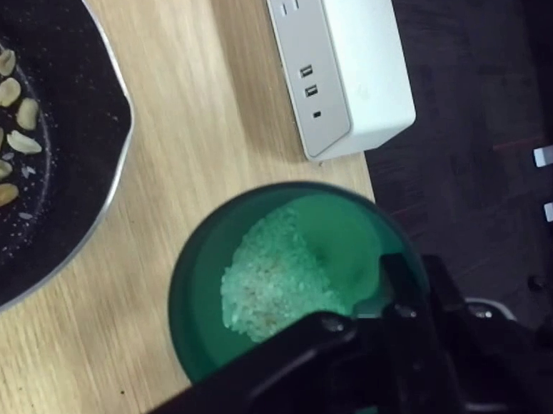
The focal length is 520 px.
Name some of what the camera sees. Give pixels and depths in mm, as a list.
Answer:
- cup (347, 241): 171 mm
- pot (87, 103): 247 mm

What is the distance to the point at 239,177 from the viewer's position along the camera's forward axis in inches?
14.19

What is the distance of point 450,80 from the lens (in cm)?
221.6

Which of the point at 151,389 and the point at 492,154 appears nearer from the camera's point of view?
the point at 151,389

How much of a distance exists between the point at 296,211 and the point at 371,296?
37mm

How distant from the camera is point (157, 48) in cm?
32.7

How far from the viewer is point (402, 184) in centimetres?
190.2

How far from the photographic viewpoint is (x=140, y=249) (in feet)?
1.01

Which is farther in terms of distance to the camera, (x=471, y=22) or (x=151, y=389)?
(x=471, y=22)

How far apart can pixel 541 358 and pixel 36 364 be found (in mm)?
244

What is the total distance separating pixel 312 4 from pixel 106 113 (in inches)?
7.30

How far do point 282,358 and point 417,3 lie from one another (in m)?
2.25

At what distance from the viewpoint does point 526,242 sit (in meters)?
2.59

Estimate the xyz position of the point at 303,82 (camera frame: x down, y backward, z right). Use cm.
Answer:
(-9.0, -38.2, 2.0)

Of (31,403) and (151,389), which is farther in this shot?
(151,389)

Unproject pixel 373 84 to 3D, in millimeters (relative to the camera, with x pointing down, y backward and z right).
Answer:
(-88, -376, 70)

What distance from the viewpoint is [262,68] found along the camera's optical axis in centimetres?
38.2

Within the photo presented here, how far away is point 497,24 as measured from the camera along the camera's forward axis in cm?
260.2
